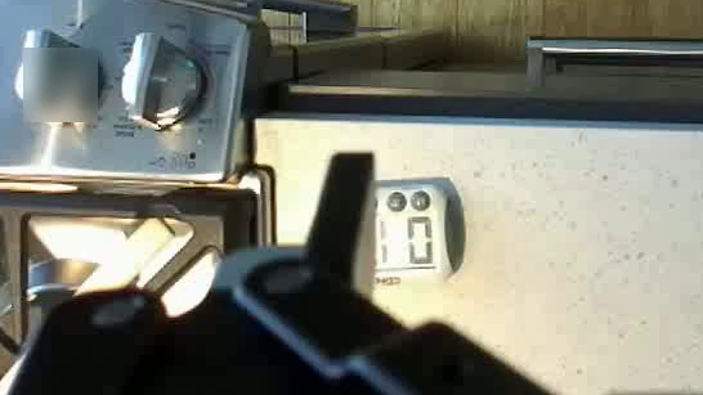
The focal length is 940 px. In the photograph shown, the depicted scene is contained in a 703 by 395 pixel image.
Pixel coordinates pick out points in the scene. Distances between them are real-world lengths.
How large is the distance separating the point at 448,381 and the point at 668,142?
49.2cm

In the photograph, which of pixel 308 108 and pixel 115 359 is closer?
pixel 115 359

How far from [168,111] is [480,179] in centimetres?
19.7

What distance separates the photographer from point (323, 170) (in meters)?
0.605

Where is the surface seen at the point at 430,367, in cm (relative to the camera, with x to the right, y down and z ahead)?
(0.8, 1.7, 9.6)

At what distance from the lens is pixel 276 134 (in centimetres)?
60.9

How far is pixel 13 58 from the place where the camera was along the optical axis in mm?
647

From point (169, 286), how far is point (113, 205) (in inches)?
2.43

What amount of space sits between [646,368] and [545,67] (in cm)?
20.9

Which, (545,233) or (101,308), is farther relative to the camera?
(545,233)

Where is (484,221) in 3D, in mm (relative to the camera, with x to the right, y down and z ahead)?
(83, 15, 586)

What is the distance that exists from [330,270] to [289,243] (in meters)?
0.496

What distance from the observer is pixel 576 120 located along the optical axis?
1.903 feet

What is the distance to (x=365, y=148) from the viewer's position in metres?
0.596

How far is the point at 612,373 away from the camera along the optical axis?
583 millimetres

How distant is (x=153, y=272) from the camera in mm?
612

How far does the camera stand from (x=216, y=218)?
58.8 centimetres

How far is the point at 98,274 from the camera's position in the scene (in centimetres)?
65.7

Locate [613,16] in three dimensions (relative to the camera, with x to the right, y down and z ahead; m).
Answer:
(0.383, -0.265, 1.334)

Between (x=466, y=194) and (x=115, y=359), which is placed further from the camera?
(x=466, y=194)

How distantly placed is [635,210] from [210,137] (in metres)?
0.265
